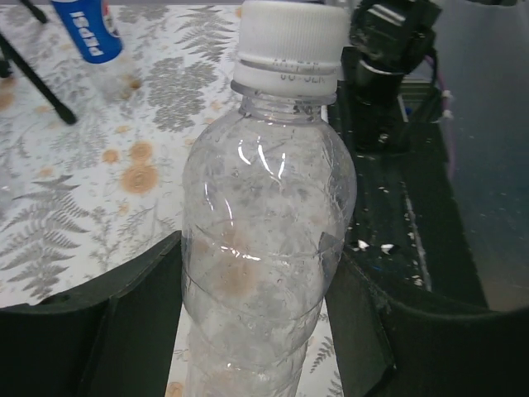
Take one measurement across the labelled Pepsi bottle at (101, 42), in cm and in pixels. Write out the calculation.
True size: about 5.1 cm
Opposite edges: (81, 53), (118, 34)
Size in the image = sqrt((118 - 81)^2 + (53 - 34)^2) = 42 px
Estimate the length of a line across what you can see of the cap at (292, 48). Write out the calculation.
True size: about 2.8 cm
Opposite edges: (239, 42), (341, 55)
Size in the image = sqrt((341 - 239)^2 + (55 - 42)^2) = 103 px
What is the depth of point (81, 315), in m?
0.06
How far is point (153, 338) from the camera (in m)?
0.10
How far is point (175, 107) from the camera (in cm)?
45.2
